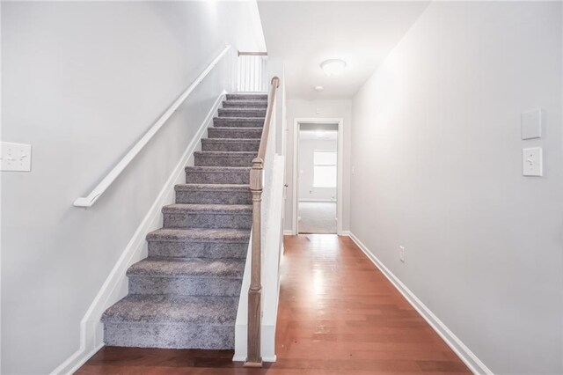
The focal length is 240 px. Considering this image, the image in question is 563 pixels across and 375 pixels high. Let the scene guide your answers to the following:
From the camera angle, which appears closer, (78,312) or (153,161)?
(78,312)

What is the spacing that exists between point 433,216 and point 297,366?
1.43 metres

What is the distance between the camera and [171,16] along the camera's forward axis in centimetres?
220

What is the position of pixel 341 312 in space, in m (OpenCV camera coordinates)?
(0.49, 1.02, 1.94)

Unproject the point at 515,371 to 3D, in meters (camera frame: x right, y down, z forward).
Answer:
(1.13, 0.89, 1.14)

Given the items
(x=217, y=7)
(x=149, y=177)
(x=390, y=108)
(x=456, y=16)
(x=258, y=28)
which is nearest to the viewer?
(x=456, y=16)

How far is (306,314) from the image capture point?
6.24 feet

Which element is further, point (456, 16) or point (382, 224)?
point (382, 224)

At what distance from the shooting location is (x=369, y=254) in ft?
10.7

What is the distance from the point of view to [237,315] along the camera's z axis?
145cm

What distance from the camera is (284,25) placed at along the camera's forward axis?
7.22ft

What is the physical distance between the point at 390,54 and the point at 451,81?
1272mm

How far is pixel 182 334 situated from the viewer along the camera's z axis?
1.47 metres

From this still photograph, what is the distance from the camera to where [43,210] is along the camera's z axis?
44.9 inches

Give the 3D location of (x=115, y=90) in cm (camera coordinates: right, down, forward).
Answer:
(-109, -64, 156)

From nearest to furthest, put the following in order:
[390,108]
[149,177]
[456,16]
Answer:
[456,16], [149,177], [390,108]

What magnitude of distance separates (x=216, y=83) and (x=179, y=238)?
258 cm

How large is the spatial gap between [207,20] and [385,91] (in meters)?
2.44

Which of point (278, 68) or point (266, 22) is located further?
point (278, 68)

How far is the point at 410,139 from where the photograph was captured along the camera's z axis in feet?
7.24

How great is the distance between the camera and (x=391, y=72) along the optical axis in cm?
262

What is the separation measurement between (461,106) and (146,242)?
2.46 m

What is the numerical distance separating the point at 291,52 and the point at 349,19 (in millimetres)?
773
